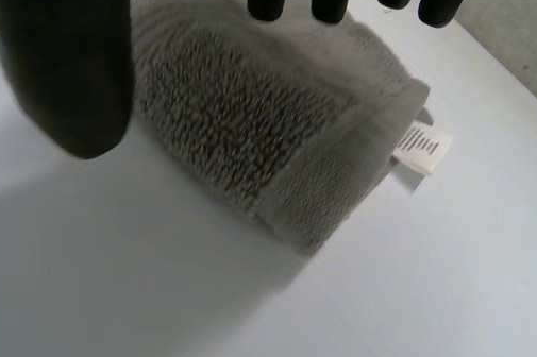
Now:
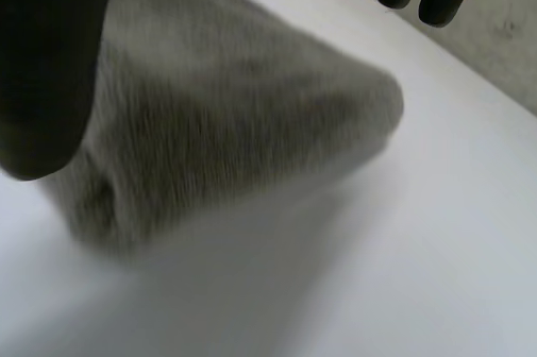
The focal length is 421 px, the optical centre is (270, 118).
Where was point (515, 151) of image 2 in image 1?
[439, 55]
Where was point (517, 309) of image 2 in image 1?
[403, 180]
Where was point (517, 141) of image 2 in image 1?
[443, 48]
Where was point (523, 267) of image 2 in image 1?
[419, 148]
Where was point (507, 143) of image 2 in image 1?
[433, 48]
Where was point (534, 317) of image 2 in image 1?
[419, 188]
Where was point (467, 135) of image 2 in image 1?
[392, 31]
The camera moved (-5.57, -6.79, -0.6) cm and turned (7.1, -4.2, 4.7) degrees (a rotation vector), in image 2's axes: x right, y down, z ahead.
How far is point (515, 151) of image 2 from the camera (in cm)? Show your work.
In image 1: (439, 55)
Lens distortion: small
With the camera's turn undone = (439, 55) rotated by (-7.1, 4.2, -4.7) degrees = (470, 91)
Disparity in y = 91 - 151 = -60 px
Pixels from centre = 91 - 118 = -27 px
Depth = (focal length · move down - pixels from centre · move ahead) / disparity = (421 · (-6.79) - (-27) · (-0.6)) / (-60) = (-2858.59 - 16.2) / (-60) = -2874.79 / (-60) = 47.9 cm
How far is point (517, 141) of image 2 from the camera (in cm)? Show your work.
In image 1: (443, 48)
Lens distortion: small
With the camera's turn undone = (443, 48) rotated by (-7.1, 4.2, -4.7) degrees = (473, 84)
Disparity in y = 84 - 141 = -57 px
Pixels from centre = 84 - 118 = -34 px
Depth = (focal length · move down - pixels from centre · move ahead) / disparity = (421 · (-6.79) - (-34) · (-0.6)) / (-57) = (-2858.59 - 20.4) / (-57) = -2878.99 / (-57) = 50.5 cm
